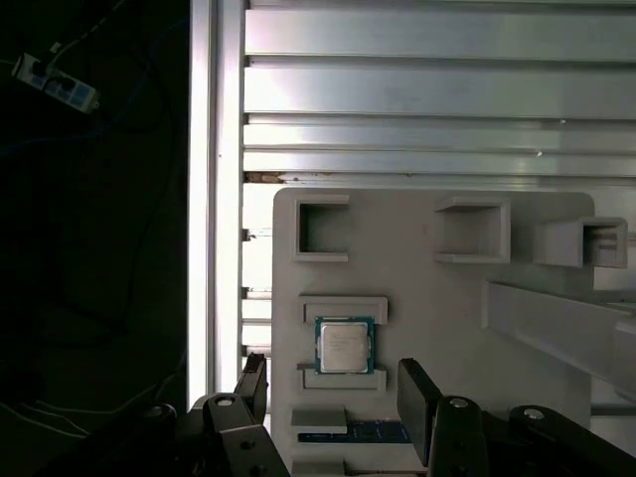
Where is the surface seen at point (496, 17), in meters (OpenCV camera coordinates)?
(0.124, -0.158, 0.268)

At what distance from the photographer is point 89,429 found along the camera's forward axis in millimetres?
1129

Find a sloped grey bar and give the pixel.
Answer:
[556,329]

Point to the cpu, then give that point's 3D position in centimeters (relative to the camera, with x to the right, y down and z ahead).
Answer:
(345, 346), at (1.9, 6.4, 25.2)

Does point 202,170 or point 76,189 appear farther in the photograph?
point 76,189

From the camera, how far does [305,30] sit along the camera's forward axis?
0.885 ft

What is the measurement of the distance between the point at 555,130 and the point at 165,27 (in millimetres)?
1166

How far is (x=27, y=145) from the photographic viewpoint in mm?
1108

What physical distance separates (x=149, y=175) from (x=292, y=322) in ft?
3.271

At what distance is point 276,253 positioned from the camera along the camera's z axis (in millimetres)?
268

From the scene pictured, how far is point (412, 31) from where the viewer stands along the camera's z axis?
0.269 meters

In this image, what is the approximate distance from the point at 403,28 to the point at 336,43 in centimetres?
4.8

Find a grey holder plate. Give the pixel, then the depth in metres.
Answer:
(417, 269), 0.265 metres

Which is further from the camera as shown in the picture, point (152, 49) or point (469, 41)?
point (152, 49)

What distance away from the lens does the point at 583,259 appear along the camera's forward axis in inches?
9.88

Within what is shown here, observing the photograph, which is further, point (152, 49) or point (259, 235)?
point (152, 49)

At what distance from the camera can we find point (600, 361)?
5.85 inches

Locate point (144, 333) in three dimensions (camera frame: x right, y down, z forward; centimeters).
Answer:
(-49.0, 25.0, 112.0)

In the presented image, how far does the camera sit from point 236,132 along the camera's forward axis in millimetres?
271

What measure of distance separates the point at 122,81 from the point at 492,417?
127.4cm
